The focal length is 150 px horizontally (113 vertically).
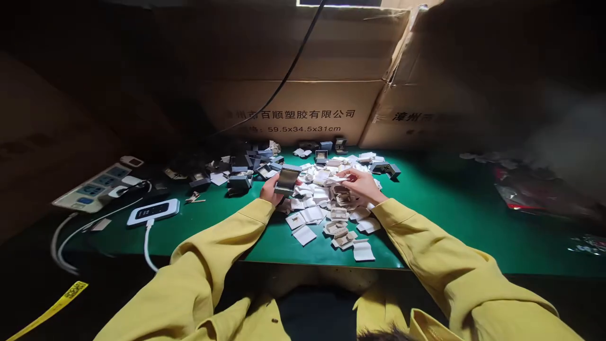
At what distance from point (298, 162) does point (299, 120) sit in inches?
8.25

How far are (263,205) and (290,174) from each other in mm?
109

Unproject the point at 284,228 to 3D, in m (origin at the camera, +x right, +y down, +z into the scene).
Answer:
(-0.045, 0.182, 0.363)

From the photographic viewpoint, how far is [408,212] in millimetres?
308

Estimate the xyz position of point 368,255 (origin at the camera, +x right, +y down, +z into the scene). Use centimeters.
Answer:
(13.5, 23.2, 31.3)

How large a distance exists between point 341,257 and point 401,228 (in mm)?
145

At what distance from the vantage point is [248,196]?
1.485ft

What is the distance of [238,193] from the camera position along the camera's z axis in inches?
17.57

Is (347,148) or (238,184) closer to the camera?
(238,184)

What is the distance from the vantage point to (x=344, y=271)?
38.0cm

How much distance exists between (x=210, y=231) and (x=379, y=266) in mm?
354

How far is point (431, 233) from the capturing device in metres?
0.274

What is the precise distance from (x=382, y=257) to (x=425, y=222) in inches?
5.12

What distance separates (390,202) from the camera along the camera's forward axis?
324 mm

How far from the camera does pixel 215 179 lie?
0.494 metres

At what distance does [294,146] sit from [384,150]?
39.6 centimetres

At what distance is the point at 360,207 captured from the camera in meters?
0.389

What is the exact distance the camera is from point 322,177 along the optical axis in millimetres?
433

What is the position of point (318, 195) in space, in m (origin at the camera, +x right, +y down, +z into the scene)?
(0.045, 0.089, 0.424)
